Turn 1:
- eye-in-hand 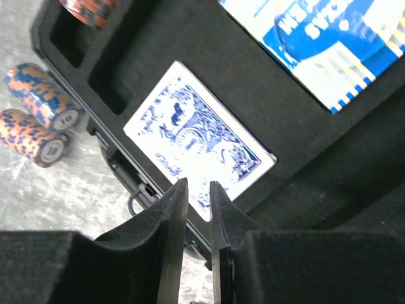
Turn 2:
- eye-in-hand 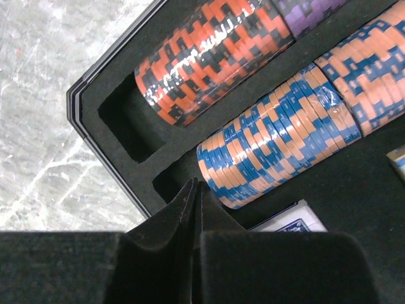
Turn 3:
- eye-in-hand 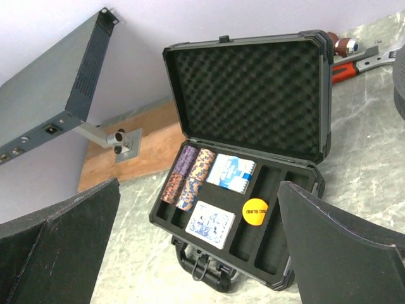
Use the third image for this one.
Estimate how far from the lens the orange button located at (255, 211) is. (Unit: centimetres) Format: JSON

{"answer_cm": 49.7}

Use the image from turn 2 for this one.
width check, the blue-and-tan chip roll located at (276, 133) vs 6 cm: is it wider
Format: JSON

{"answer": false}

